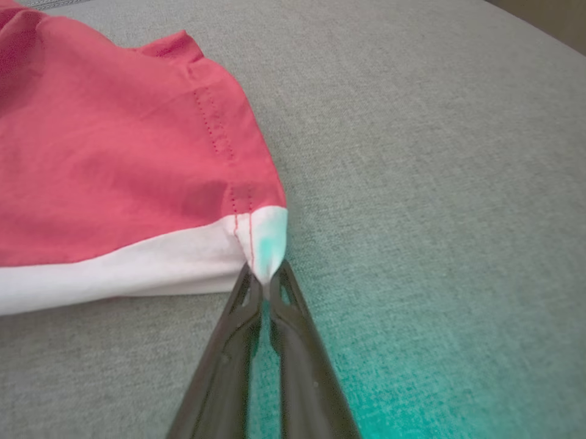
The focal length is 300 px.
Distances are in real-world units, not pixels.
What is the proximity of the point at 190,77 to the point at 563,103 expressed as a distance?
0.199 metres

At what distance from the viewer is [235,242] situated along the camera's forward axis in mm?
99

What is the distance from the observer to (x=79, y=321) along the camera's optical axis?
0.285 ft

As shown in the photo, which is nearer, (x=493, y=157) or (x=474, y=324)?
(x=474, y=324)

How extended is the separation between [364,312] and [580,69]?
0.239 m

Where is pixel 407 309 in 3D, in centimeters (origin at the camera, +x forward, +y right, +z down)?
(10.0, 3.7, 2.9)

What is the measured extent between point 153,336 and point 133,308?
0.040 feet

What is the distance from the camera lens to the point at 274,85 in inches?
6.41

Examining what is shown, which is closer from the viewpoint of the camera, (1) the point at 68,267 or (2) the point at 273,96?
(1) the point at 68,267

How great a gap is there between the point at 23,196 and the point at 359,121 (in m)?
0.143

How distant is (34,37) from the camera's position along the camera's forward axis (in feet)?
0.451

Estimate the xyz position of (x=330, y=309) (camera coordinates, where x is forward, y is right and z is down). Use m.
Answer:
(0.098, 0.012, 0.029)

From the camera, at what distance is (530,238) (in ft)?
0.388

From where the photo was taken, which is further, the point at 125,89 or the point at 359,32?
the point at 359,32

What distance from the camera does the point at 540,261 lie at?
0.113 meters

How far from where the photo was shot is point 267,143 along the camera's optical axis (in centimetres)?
13.6

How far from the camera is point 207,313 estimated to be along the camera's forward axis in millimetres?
93

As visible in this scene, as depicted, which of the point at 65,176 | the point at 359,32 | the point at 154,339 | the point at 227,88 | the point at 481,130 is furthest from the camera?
the point at 359,32

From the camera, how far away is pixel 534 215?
0.126 meters

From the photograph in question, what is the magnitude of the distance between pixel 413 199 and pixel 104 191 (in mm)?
118

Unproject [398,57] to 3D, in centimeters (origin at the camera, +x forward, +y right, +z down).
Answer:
(19.1, 6.1, -9.5)

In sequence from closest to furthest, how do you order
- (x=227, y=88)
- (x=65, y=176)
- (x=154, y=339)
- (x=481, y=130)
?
(x=154, y=339) → (x=65, y=176) → (x=227, y=88) → (x=481, y=130)

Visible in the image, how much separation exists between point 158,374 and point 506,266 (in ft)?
0.396
